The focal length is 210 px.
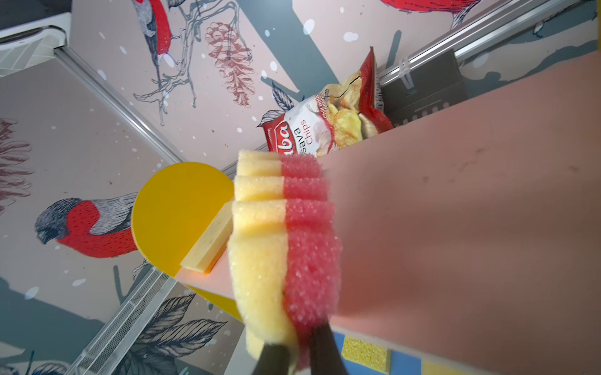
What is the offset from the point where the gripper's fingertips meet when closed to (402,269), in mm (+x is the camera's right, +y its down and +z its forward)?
(63, -2, 35)

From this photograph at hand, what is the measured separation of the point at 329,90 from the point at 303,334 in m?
0.327

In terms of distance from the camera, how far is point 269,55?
431mm

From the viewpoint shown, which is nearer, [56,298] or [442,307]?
[442,307]

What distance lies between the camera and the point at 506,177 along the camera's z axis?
128 mm

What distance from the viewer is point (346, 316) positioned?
13.2cm

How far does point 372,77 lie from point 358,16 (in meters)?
0.115

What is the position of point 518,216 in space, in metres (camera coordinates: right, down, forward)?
(0.115, 0.015, 0.110)

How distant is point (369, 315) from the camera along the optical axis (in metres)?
0.124

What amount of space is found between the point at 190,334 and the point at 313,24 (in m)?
0.887

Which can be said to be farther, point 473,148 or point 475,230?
point 473,148

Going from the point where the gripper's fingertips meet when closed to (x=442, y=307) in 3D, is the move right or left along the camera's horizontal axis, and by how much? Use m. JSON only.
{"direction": "right", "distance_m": 0.071}

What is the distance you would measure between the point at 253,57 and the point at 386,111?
0.295 metres

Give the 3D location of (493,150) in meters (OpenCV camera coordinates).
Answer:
(0.134, -0.022, 0.145)

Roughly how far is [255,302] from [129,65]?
0.760 m

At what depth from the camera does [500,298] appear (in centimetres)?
9.4

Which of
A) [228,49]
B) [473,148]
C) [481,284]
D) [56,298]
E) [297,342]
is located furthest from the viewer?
[56,298]

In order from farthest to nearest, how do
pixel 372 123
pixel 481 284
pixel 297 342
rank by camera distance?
1. pixel 372 123
2. pixel 481 284
3. pixel 297 342

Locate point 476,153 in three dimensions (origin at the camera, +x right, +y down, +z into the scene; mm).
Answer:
(128, -21, 151)

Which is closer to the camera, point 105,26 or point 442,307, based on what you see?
point 442,307

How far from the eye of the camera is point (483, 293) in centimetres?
9.9

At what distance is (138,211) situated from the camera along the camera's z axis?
13.43 inches

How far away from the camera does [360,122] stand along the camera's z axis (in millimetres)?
300

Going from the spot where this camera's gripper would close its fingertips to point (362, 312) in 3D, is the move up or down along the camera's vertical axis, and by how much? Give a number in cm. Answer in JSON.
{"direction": "down", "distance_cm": 2.1}

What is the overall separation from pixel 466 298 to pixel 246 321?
0.340 feet

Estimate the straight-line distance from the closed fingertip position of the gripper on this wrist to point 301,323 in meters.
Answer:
0.026

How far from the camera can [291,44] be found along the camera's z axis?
403mm
